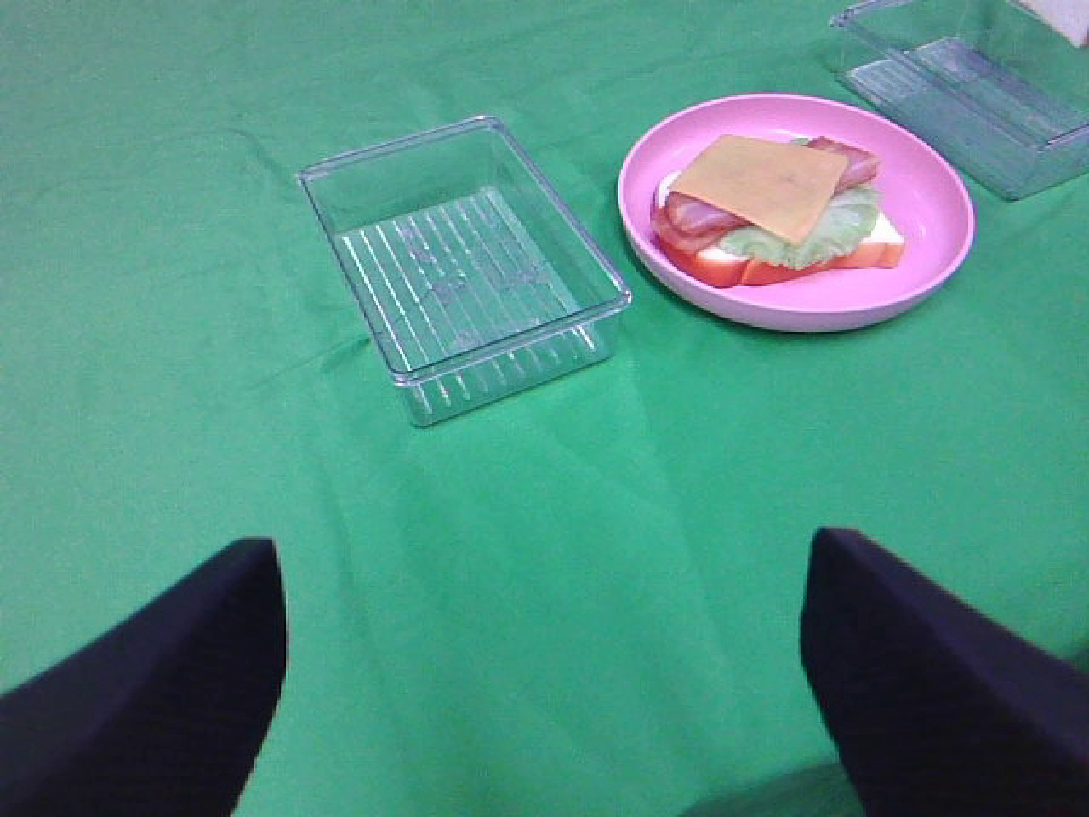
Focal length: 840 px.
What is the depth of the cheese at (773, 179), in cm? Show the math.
Actual size ≈ 8.3 cm
Edge pixels: (706, 149), (827, 204)
Apparent size = sqrt((827 - 706)^2 + (204 - 149)^2) = 133 px
Distance = focal length * actual size / apparent size = 840 * 8.3 / 133 = 52.4 cm
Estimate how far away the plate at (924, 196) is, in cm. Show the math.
Actual size ≈ 20.8 cm
Edge pixels: (621, 212), (972, 212)
Apparent size = 972 - 621 = 351 px
Distance = focal length * actual size / apparent size = 840 * 20.8 / 351 = 49.8 cm
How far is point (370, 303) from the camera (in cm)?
50.3
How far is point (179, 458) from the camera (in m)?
0.435
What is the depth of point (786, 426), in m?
0.439
